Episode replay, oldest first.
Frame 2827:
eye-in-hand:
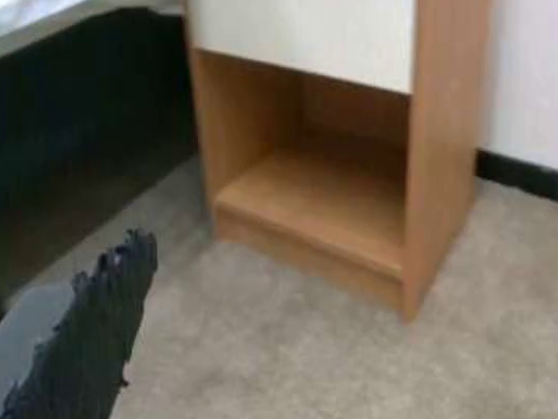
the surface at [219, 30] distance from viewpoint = 786mm
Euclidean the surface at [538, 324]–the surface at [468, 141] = 262mm
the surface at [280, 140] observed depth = 1060mm
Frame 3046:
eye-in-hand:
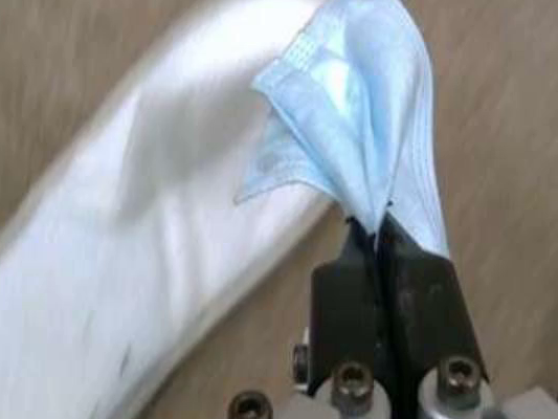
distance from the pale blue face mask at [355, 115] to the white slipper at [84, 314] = 150mm
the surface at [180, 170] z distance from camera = 261mm
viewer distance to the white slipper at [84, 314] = 230mm
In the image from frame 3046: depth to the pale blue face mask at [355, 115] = 135mm
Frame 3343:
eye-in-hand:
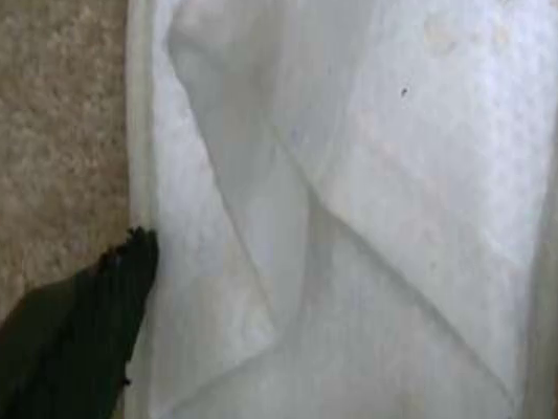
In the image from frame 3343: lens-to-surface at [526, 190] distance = 134mm
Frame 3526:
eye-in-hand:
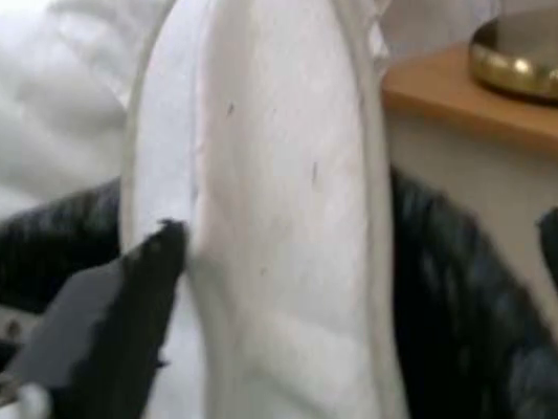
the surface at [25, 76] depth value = 417mm
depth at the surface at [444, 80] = 528mm
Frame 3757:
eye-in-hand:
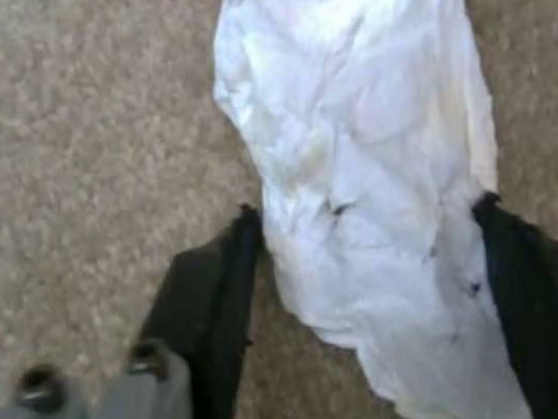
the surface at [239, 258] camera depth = 106mm
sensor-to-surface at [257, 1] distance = 122mm
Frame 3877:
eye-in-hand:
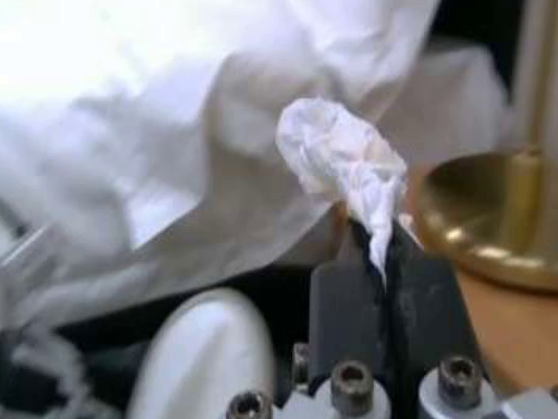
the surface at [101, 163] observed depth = 544mm
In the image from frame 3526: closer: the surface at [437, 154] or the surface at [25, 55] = the surface at [25, 55]
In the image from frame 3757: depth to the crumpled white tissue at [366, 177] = 112mm
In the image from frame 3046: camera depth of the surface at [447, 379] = 88mm
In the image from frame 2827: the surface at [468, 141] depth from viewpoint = 862mm
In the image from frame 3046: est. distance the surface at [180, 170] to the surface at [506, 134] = 201mm
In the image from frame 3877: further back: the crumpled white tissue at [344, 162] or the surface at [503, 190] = the surface at [503, 190]
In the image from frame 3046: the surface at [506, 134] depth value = 315mm
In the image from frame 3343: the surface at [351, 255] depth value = 131mm
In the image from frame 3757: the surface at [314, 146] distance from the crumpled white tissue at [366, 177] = 13mm
